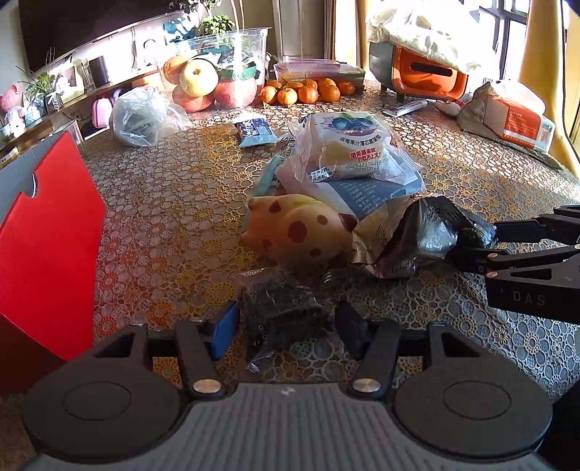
Held up at the same distance, which would hide a smaller area of the wall behind it, the fruit container at pixel (224, 67) or the spotted soft toy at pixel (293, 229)?
The spotted soft toy
Suppose you stand behind the camera facing the same way. Which shoulder, right or left, is the red box at pixel (55, 211) closer to?
Left
